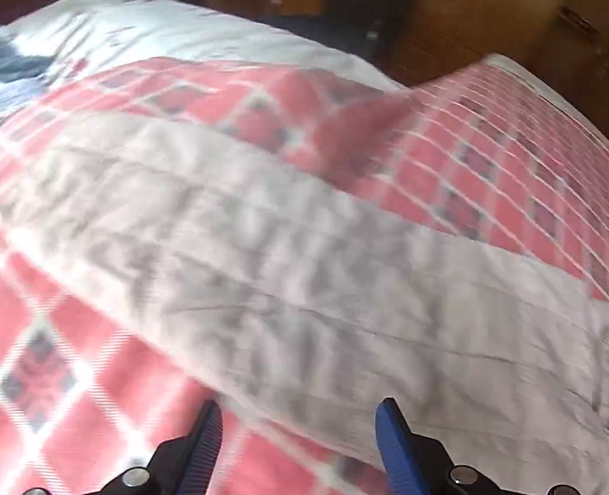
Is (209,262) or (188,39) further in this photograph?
(188,39)

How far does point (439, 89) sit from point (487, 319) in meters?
0.428

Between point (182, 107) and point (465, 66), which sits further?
point (465, 66)

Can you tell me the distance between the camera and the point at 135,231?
174 mm

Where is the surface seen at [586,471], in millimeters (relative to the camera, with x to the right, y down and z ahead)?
(178, 126, 139)

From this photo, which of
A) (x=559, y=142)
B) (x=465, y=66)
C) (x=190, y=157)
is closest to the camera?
(x=190, y=157)

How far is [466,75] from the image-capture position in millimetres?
566

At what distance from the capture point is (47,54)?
92.9 cm

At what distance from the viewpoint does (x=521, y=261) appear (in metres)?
0.228

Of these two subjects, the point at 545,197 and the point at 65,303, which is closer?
the point at 65,303

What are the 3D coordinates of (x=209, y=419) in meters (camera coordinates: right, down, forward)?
(-0.028, 0.049, 0.093)

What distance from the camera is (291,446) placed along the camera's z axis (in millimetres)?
154

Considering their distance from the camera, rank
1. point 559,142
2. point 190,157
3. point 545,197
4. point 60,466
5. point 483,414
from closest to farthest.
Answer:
point 60,466
point 483,414
point 190,157
point 545,197
point 559,142

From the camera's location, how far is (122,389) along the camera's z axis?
0.147 metres

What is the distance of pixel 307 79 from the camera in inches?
10.62

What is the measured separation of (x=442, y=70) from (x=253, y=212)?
199.7cm

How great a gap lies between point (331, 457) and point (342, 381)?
0.039m

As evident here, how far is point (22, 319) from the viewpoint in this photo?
0.149 metres

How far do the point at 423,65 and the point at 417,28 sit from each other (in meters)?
0.227

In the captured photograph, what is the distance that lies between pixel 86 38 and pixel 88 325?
4.580 ft

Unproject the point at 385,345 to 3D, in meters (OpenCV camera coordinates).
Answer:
(0.043, 0.051, 0.182)

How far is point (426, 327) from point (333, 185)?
0.123 meters

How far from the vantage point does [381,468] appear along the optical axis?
0.151 meters
